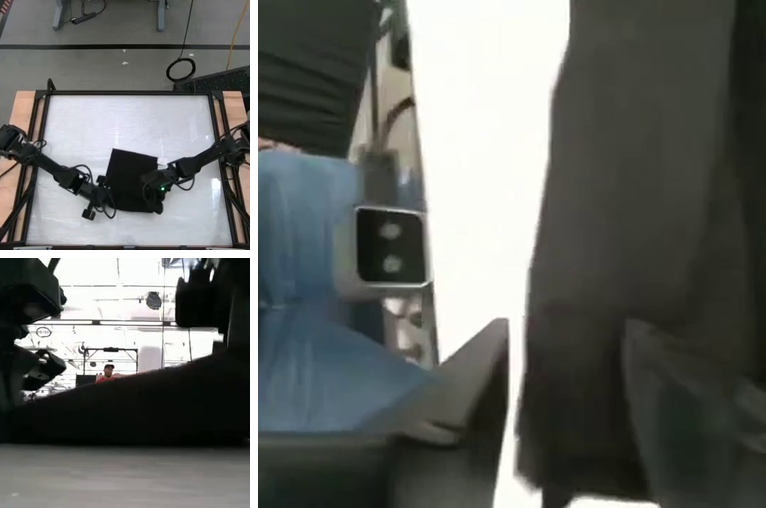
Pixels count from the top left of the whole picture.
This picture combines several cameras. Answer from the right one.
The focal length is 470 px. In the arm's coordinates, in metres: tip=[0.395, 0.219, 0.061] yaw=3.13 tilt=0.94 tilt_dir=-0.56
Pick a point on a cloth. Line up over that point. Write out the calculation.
Cloth: at (576, 354)
Going straight down, the gripper lands at: (583, 333)
Gap right in the image: about -0.003 m
Gap up in the image: about -0.005 m
Image right, in the arm's axes = (cos(yaw), sin(yaw)) = (cos(3.13), sin(3.13)) = (-1.000, 0.012)
Image up, in the arm's axes = (-sin(yaw), cos(yaw)) = (-0.012, -1.000)
Move = gap right * image right + gap up * image up = -0.003 * (-1.000, 0.012) + (-0.005) * (-0.012, -1.000) = (0.003, 0.005) m
Target = tip + move = (0.395, 0.219) + (0.003, 0.005) = (0.398, 0.224) m
Length of the move = sqrt(0.003^2 + 0.005^2) = 0.006 m
Lined up to begin with (within 0.02 m)? 0.006 < 0.02, so yes
